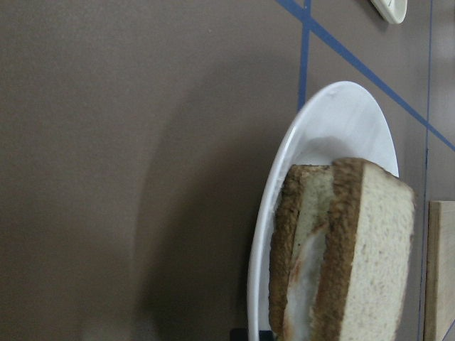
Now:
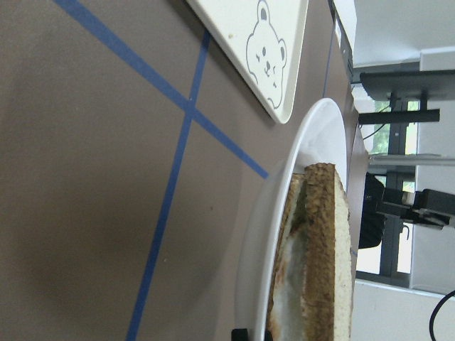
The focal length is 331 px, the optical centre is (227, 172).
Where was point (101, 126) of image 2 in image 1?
[233, 47]
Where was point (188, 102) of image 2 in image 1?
[303, 11]
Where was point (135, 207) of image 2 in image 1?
[274, 130]
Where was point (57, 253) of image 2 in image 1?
[220, 180]
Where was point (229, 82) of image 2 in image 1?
out of view
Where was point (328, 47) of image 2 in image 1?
out of view
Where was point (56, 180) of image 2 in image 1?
[208, 109]
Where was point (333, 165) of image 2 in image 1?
moved
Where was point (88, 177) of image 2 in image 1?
[232, 103]
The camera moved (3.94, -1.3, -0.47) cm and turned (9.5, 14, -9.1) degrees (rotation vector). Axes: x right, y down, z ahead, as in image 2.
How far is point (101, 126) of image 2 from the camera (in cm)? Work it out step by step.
Match in image 1: (233, 47)
Lens distortion: small
Corrected for the turn = (233, 47) rotated by (-9.5, -14, 9.1) degrees = (168, 101)
Disparity in x = 168 − 101 = 67 px
Pixels from centre = 168 − 227 = -59 px
Depth = (focal length × move right − pixels from centre × move ahead) ÷ disparity = (331 × 3.94 − (-59) × (-0.47)) ÷ 67 = (1304.14 − 27.73) ÷ 67 = 1276.41 ÷ 67 = 19.1 cm
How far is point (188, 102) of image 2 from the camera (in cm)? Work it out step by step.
Match in image 1: (303, 11)
Lens distortion: small
Corrected for the turn = (303, 11) rotated by (-9.5, -14, 9.1) degrees = (237, 85)
Disparity in x = 237 − 188 = 49 px
Pixels from centre = 237 − 227 = 10 px
Depth = (focal length × move right − pixels from centre × move ahead) ÷ disparity = (331 × 3.94 − 10 × (-0.47)) ÷ 49 = (1304.14 − (-4.7)) ÷ 49 = 1308.84 ÷ 49 = 26.7 cm
